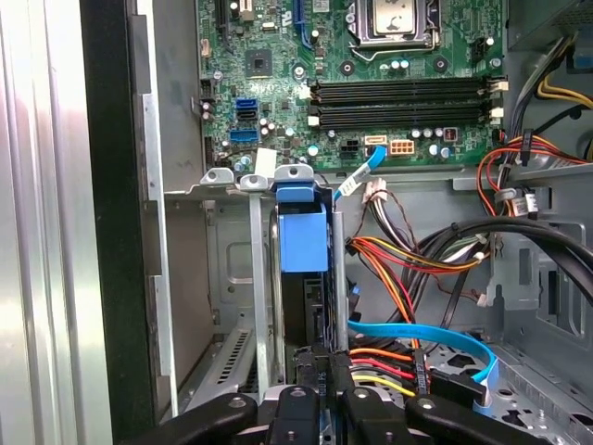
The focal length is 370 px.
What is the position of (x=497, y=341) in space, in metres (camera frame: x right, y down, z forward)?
(0.173, 0.099, 0.313)

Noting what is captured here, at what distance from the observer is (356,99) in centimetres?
29.5

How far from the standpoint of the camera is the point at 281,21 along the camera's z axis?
0.299 m

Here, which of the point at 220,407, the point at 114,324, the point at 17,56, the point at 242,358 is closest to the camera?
the point at 220,407

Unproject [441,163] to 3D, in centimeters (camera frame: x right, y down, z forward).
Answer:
(12.1, -5.3, 30.5)

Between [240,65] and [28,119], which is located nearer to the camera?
[240,65]

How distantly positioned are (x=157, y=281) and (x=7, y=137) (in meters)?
0.282

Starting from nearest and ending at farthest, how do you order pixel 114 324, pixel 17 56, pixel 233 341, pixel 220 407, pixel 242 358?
pixel 220 407 → pixel 114 324 → pixel 242 358 → pixel 233 341 → pixel 17 56

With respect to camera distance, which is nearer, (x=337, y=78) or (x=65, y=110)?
(x=337, y=78)

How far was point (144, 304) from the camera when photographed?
153mm

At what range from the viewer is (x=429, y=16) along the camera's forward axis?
293 mm

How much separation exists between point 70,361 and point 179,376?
185 mm

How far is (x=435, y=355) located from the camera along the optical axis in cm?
29.3

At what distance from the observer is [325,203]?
6.89 inches

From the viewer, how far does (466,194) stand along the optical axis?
0.314 m

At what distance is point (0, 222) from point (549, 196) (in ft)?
1.485

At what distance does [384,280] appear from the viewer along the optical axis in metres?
0.253

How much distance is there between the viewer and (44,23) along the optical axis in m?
0.321

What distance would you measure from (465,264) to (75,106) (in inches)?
13.81

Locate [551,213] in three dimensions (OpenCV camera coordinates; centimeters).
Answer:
(17.4, -0.9, 24.8)

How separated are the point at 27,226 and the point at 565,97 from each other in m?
0.450

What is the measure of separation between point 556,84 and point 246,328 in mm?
337

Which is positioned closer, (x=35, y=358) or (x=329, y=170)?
(x=329, y=170)
